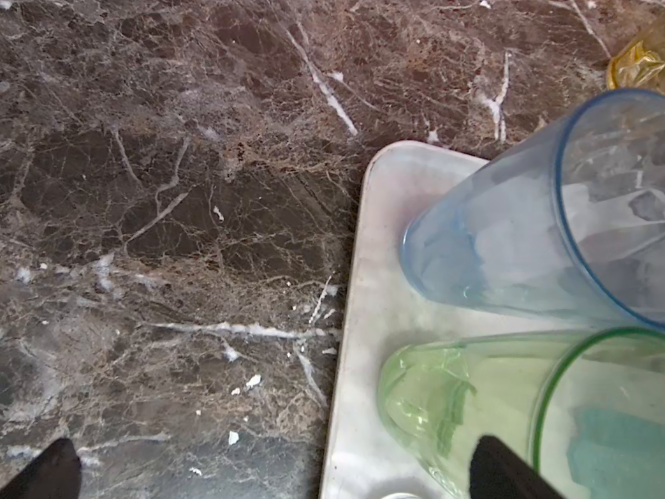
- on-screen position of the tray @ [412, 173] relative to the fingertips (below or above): Above.
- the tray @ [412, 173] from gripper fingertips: 23.2 centimeters.
